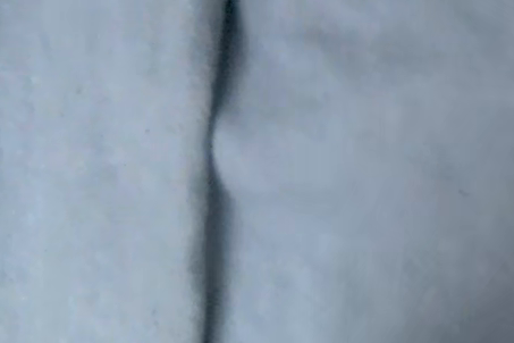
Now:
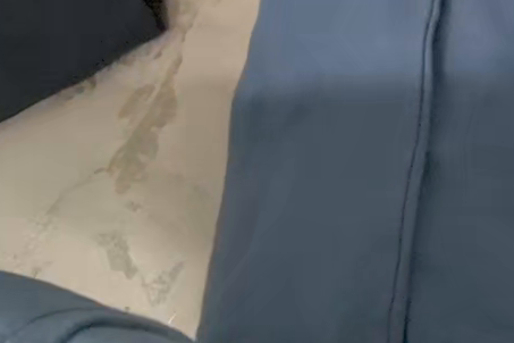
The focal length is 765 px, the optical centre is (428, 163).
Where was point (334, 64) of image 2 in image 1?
out of view
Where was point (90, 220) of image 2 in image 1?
out of view
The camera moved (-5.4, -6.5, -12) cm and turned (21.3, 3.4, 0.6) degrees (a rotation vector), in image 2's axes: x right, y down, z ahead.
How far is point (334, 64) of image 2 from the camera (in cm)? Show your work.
Same point in image 1: out of view, so can't triangulate
Estimated depth ≈ 31.4 cm
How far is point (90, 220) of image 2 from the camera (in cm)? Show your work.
Same point in image 1: out of view, so can't triangulate
Estimated depth ≈ 40.0 cm
